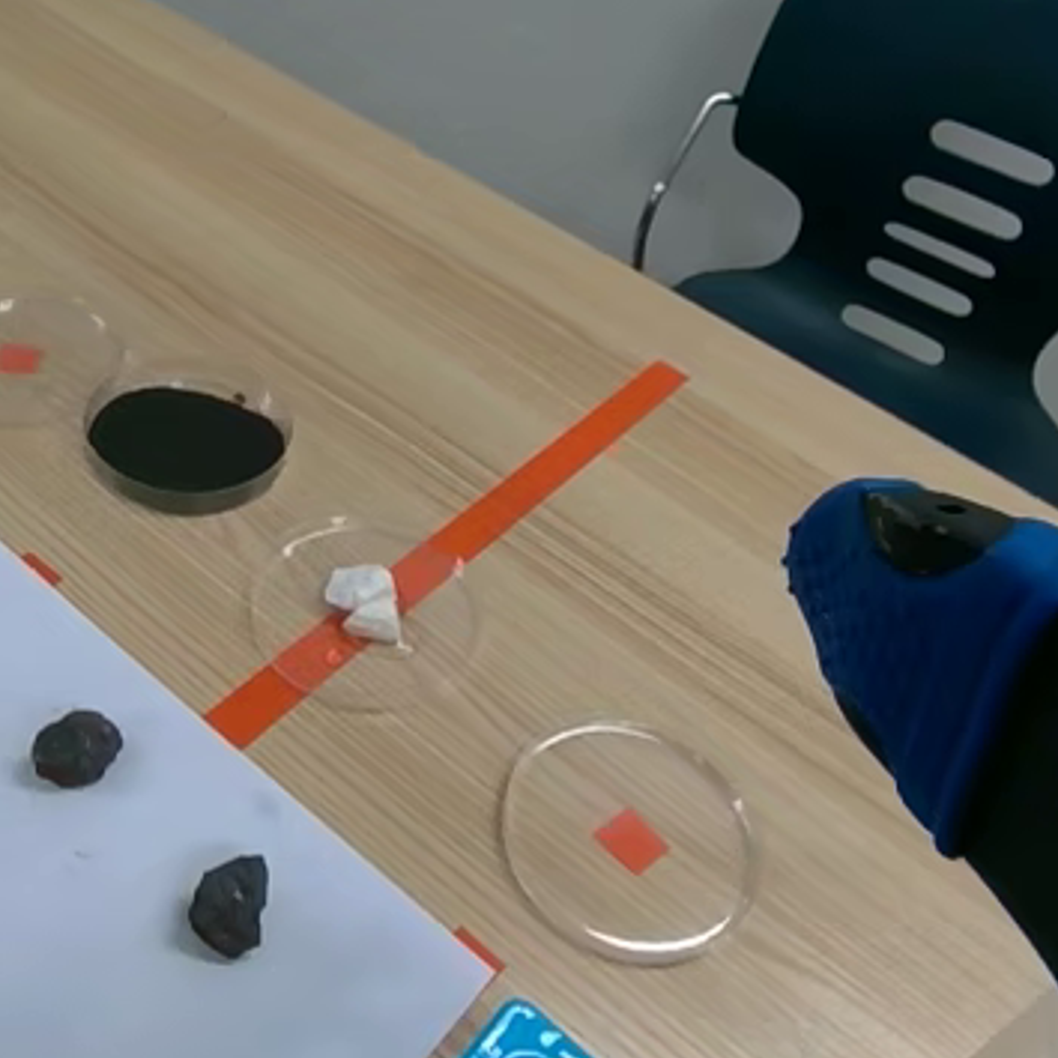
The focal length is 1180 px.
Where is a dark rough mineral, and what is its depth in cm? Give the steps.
Position in the image: (231, 895)
Edges: (221, 954), (234, 859)
Size in pixels = √((234 - 221)² + (954 - 859)²) = 96 px
Physical size ≈ 2.8 cm
Depth = focal length · physical size / size in pixels = 1180 · 2.8 / 96 = 34.4 cm
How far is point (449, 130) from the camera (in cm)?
128.7
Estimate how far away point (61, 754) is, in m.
0.378
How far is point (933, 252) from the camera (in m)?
1.130
